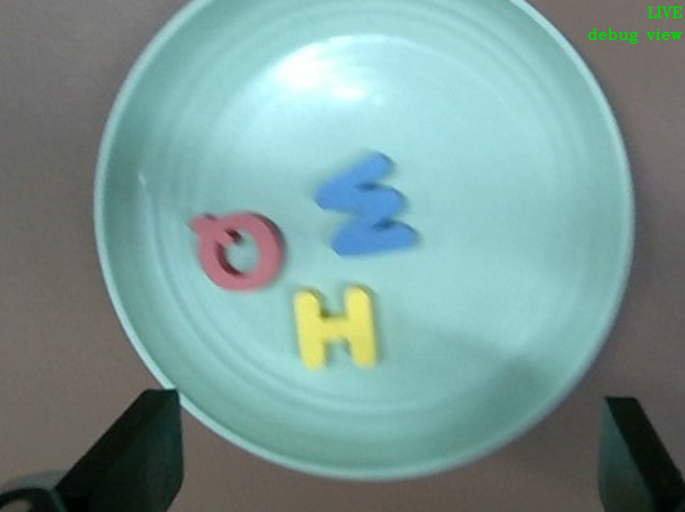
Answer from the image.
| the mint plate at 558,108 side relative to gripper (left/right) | right |
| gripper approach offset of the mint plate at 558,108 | 11.2 centimetres |
